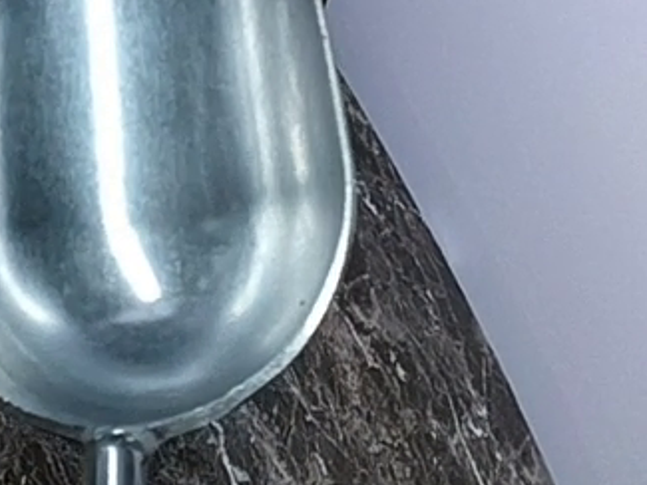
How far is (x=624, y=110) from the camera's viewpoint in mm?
593

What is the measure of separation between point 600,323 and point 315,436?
0.350 metres

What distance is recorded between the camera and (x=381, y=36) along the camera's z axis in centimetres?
70.5

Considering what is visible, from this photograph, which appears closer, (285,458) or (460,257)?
(285,458)

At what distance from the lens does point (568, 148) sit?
2.056 feet

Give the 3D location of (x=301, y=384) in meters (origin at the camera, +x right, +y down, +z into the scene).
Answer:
(-0.012, 0.091, 0.434)

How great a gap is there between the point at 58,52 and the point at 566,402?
659mm

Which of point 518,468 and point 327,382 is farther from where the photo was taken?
point 518,468

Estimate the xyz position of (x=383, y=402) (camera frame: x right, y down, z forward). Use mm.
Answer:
(46, 116, 491)

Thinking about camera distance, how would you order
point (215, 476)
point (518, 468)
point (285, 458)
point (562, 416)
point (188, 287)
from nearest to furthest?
point (188, 287) → point (215, 476) → point (285, 458) → point (518, 468) → point (562, 416)

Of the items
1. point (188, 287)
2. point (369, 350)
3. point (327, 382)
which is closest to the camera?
point (188, 287)

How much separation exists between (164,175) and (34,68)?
0.029m

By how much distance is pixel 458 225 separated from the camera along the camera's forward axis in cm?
69.6

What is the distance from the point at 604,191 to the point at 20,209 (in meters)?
0.608

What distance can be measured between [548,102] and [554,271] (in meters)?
0.162

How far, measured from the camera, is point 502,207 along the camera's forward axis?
0.670m

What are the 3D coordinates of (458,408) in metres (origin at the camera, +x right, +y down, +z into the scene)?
(0.118, 0.141, 0.566)

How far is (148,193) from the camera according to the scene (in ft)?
0.346

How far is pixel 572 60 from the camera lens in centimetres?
61.1

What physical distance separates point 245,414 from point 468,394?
270 mm

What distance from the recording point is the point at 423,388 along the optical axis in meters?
0.539

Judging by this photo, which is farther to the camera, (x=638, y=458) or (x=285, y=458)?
(x=638, y=458)

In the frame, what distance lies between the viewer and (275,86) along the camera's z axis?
0.336 ft
